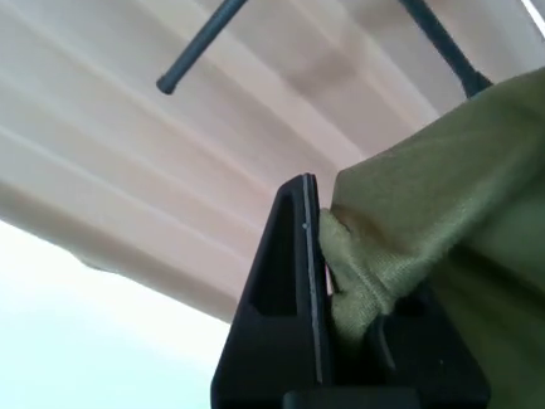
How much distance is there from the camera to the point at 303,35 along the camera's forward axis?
2.459 feet

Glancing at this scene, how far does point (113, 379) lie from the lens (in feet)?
4.320

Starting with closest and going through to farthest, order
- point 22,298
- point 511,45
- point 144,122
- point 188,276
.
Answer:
1. point 511,45
2. point 144,122
3. point 22,298
4. point 188,276

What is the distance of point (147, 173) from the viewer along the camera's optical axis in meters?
1.085

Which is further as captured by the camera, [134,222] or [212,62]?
[134,222]

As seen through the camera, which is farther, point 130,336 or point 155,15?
point 130,336

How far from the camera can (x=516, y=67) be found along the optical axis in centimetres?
74.7

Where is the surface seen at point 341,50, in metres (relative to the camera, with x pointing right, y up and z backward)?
(0.128, 0.284, -0.766)

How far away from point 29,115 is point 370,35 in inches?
31.13

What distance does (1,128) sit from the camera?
1041 millimetres

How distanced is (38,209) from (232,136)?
700 millimetres

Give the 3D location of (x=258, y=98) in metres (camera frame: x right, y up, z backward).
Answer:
(-0.029, 0.215, -0.851)

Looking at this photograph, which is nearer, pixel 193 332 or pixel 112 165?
pixel 112 165

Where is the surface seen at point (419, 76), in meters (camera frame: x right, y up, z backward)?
(0.278, 0.243, -0.775)

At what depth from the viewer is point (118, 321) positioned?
4.199 feet

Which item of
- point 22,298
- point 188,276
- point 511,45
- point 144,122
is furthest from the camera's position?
point 188,276

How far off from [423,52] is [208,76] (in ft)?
1.348

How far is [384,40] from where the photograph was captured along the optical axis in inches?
28.71

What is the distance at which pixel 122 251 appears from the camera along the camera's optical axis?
1414mm

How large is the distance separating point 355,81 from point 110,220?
0.864 meters

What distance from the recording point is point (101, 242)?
1.362m

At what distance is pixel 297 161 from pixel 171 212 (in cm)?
42.7

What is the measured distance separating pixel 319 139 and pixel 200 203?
39.8cm
